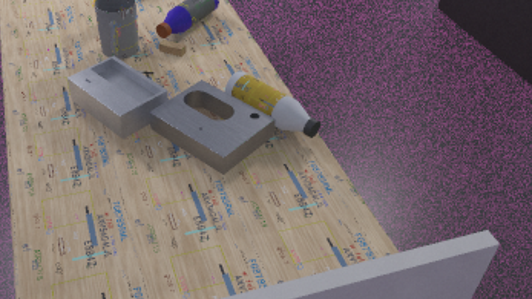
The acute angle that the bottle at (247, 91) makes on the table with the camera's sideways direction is 40°.
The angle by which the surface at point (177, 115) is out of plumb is 90°.
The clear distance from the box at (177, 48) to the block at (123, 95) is 11.9 cm.
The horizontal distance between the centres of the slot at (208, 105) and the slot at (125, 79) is 15.6 cm.
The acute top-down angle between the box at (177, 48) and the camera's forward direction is 73°.
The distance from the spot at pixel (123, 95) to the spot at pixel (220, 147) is 19.9 cm.
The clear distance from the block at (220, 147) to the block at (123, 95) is 0.9 cm.
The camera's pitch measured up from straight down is 49°.
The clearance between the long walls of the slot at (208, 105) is 4.9 cm.
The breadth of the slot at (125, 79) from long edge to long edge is 4.9 cm.
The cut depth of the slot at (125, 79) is 1.8 cm.
